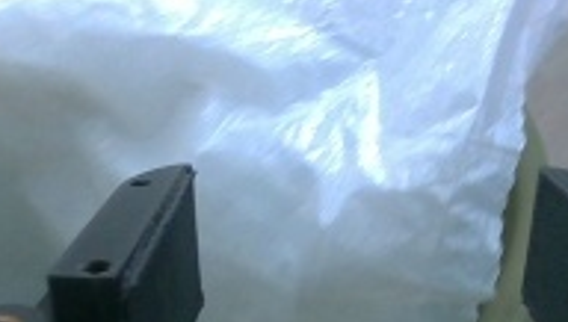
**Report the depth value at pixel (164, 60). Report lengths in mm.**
about 173 millimetres

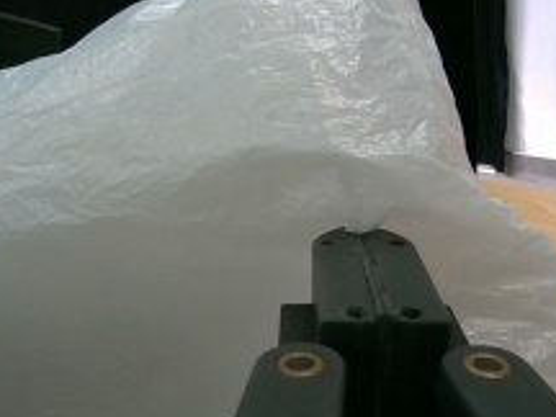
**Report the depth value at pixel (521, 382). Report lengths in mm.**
about 64 millimetres

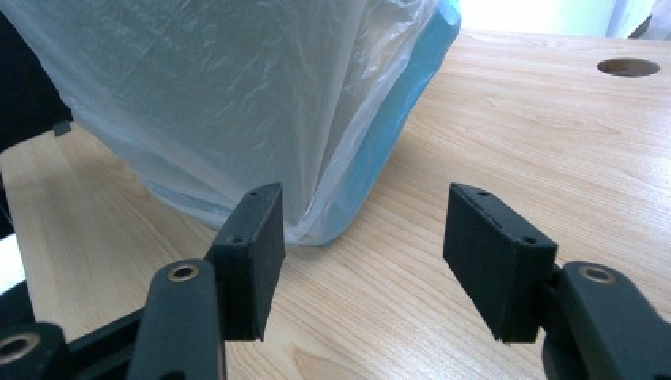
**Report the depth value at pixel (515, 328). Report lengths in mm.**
about 75 millimetres

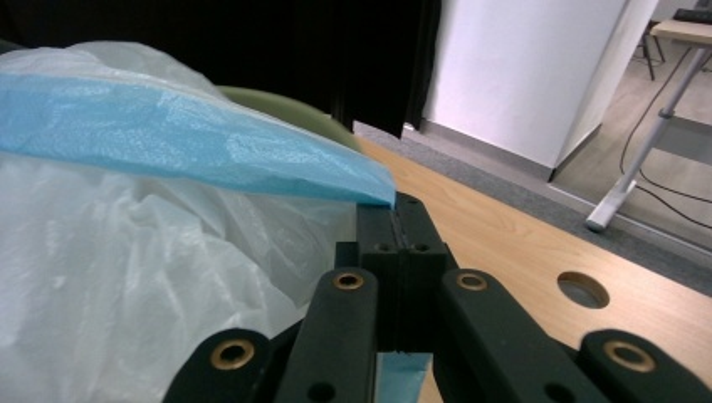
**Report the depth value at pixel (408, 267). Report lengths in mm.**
about 78 millimetres

